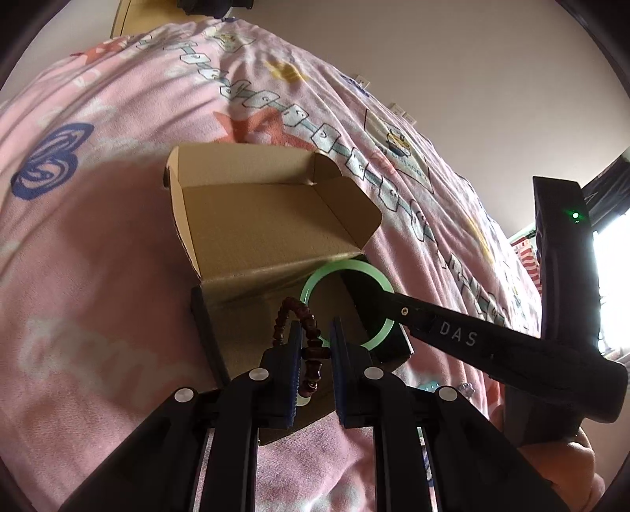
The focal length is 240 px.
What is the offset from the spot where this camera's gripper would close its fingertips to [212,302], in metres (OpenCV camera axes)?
(-0.071, -0.012, 0.028)

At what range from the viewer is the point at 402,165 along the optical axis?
1.395 feet

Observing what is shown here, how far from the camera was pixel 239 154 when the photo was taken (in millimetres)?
195

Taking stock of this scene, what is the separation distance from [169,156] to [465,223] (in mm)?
512

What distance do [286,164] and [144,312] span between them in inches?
7.36

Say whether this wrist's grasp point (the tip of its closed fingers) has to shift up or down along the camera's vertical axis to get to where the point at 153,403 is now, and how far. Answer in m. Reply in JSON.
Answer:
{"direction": "down", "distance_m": 0.052}

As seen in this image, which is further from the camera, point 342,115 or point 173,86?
point 342,115

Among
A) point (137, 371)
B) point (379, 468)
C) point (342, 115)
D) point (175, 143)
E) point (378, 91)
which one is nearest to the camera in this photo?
point (379, 468)

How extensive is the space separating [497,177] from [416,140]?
4.057ft

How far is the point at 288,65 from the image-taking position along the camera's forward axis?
0.408 meters

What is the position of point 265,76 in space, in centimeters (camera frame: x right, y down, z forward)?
(-9.2, -37.0, 34.4)

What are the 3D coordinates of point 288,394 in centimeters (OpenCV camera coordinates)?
(-0.8, 4.1, 7.2)

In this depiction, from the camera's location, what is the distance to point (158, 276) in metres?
0.151

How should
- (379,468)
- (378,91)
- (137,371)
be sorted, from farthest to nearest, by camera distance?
(378,91) → (137,371) → (379,468)

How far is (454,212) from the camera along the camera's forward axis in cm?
43.4

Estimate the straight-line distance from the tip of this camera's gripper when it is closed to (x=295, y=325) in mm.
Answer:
19

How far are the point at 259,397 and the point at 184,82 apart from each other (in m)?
0.394

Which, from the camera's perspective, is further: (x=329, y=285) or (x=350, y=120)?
(x=350, y=120)

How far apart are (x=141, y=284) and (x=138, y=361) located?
55 mm

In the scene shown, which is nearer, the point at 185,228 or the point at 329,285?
the point at 185,228

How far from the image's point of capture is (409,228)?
311 mm

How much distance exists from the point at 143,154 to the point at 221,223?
4.87 inches

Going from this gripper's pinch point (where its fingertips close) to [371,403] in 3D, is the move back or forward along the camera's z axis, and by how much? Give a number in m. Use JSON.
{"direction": "back", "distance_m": 0.061}

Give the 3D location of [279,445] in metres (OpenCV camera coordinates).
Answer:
(-0.025, 0.128, 0.143)

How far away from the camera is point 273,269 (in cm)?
16.9

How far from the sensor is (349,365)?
0.276 feet

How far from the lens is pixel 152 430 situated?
48mm
